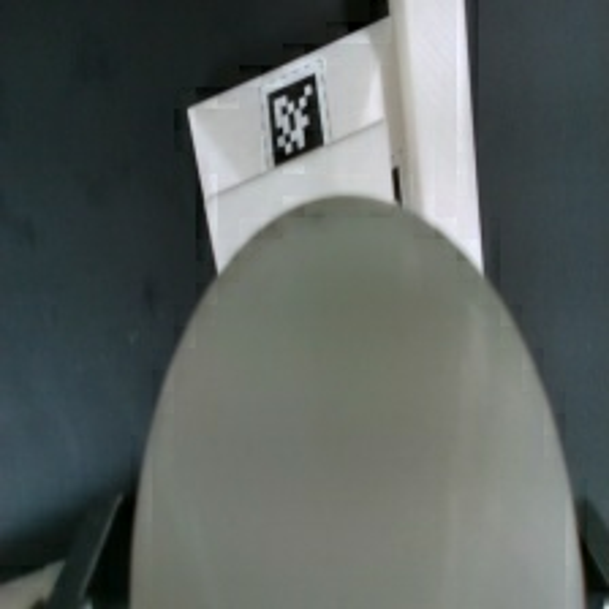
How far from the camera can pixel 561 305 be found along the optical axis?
202 millimetres

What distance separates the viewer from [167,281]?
198mm

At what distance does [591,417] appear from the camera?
0.212m

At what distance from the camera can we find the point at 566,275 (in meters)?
0.199

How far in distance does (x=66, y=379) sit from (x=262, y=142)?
118mm

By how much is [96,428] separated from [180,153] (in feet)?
0.291

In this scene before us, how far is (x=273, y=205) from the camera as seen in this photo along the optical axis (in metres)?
0.130

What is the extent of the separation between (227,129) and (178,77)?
28 mm

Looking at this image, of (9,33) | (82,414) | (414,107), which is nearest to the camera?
(414,107)

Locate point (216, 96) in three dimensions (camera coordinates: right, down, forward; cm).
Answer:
(-4.0, -4.9, 18.4)

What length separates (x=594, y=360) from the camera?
20.7 centimetres

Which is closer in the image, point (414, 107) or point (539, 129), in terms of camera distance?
point (414, 107)

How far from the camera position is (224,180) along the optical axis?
174 millimetres

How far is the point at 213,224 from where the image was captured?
0.131 meters

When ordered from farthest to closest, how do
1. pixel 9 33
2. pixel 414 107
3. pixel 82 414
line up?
pixel 82 414 → pixel 9 33 → pixel 414 107

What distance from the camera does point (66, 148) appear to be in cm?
18.8

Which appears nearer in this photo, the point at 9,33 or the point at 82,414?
the point at 9,33

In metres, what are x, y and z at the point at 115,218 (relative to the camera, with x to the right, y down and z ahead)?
(-0.087, -0.020, 0.193)

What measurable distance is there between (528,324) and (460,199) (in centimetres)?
6.8

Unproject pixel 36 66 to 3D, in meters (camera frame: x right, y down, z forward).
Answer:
(-0.115, -0.055, 0.182)

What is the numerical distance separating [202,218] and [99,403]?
2.92 inches
